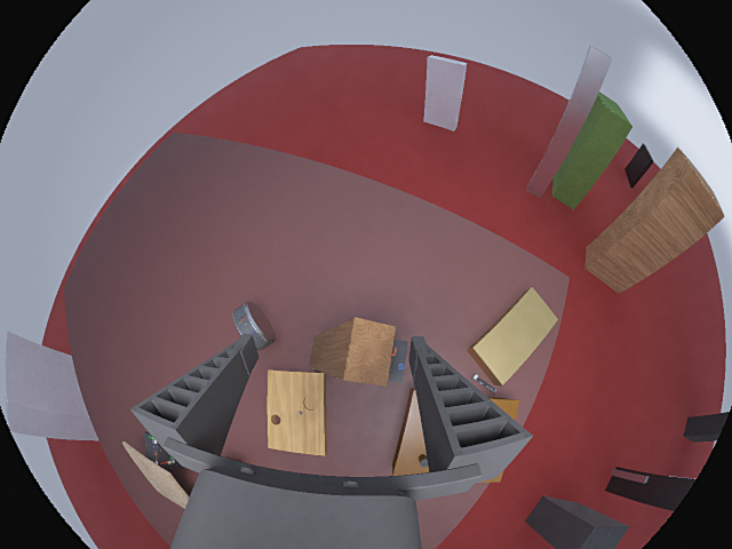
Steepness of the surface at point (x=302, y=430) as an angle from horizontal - 0°
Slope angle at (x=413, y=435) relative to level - 0°
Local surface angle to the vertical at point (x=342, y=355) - 27°
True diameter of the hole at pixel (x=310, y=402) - 2.6 cm
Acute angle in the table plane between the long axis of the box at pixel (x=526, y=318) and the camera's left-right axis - 35°
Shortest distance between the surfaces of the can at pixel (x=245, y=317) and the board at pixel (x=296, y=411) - 3.6 cm
